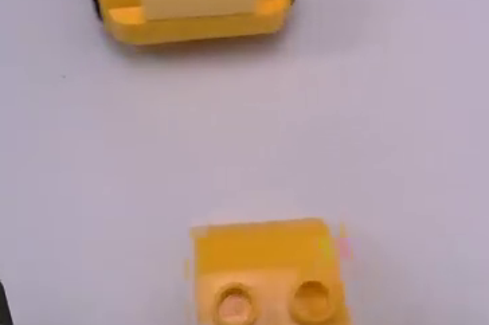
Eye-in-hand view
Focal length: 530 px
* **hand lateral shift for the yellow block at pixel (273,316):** 0.3 centimeters to the right
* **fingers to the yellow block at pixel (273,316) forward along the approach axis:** 0.6 centimeters
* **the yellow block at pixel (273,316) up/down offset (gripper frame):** 0.9 centimeters down
